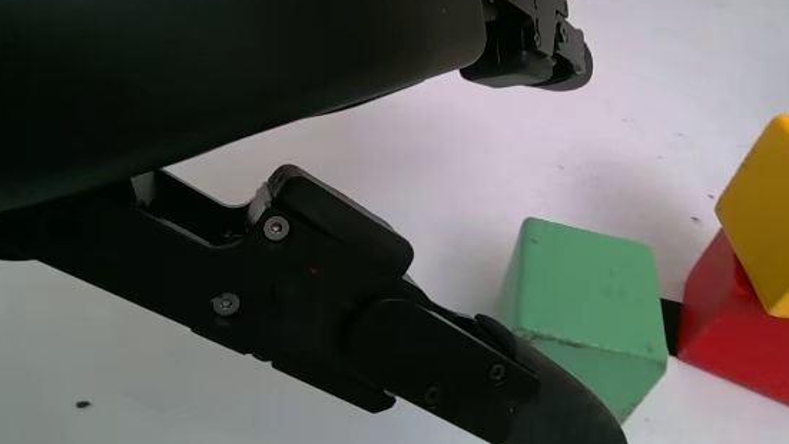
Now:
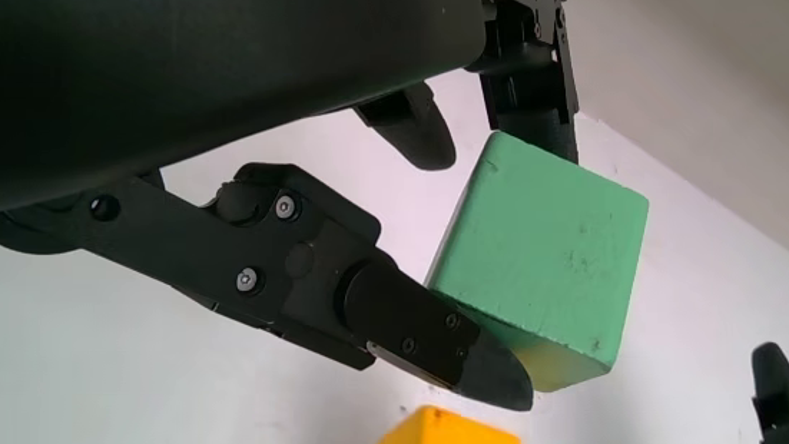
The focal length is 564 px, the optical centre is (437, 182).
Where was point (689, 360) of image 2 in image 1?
out of view
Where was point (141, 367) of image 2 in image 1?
[432, 233]
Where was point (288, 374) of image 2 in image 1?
[565, 210]
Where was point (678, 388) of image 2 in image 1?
out of view
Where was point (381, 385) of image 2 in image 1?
[657, 201]
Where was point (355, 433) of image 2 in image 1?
[656, 245]
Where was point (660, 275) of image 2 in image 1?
out of view
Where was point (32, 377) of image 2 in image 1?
hidden
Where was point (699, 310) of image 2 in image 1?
out of view
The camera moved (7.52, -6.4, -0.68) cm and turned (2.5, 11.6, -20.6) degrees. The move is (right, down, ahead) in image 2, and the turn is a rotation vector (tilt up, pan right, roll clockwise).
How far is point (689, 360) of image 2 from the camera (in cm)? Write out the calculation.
Match in image 1: out of view, so can't triangulate
Depth by eye ≈ 50.7 cm
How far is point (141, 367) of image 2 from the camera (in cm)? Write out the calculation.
Match in image 1: (432, 233)
Lens distortion: small
With the camera's turn undone = (432, 233) rotated by (-2.5, -11.6, 20.6) degrees = (295, 233)
Shift in x = 295 - 141 = 154 px
Pixels from centre = 295 - 437 = -142 px
Depth = (focal length · move right - pixels from centre · move ahead) / shift = (564 · 7.52 - (-142) · (-0.68)) / 154 = (4241.28 - 96.56) / 154 = 4144.72 / 154 = 26.9 cm
